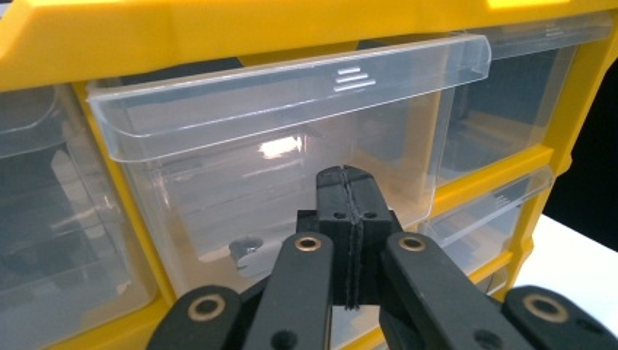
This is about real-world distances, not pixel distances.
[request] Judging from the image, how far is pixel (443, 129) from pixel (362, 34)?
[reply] approx. 7.0 cm
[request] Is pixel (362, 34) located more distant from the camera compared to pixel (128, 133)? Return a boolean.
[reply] true
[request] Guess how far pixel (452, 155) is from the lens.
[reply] approx. 17.1 cm
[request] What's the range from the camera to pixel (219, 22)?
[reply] approx. 7.7 cm
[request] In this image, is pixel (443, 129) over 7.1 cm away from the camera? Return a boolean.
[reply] true
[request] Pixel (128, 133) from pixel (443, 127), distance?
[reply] approx. 12.7 cm
